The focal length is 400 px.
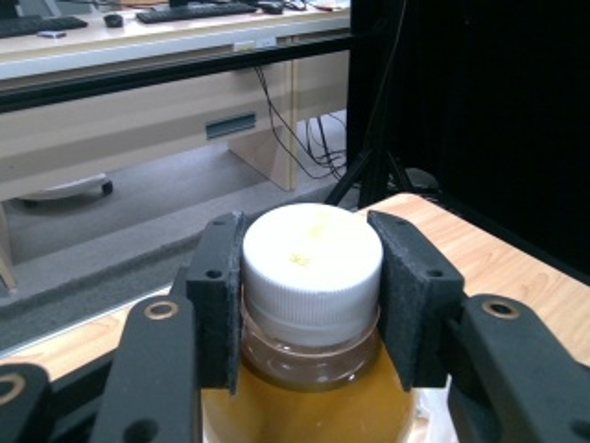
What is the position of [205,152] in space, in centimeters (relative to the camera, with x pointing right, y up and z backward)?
(-50.1, 38.5, -220.0)

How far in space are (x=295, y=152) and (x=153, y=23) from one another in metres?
0.763

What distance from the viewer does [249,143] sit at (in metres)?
2.000

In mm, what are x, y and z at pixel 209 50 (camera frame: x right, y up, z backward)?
(-289, 571, -1319)

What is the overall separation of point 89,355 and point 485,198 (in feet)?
4.804

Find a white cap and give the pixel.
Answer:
[312, 259]

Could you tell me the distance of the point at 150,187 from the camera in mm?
1883

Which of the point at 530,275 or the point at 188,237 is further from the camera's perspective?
the point at 188,237

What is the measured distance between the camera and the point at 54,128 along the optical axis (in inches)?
46.29

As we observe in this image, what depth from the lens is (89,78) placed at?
87.4cm

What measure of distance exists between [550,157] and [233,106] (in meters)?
1.066

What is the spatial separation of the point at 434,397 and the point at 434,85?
140.6 cm

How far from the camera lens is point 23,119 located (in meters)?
1.115

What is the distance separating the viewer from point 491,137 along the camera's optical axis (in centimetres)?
142.8

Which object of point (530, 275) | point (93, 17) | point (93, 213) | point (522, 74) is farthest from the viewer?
point (93, 213)

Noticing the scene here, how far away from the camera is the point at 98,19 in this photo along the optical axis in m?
1.398

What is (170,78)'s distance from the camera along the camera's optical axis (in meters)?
0.981

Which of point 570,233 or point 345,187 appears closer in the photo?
point 570,233
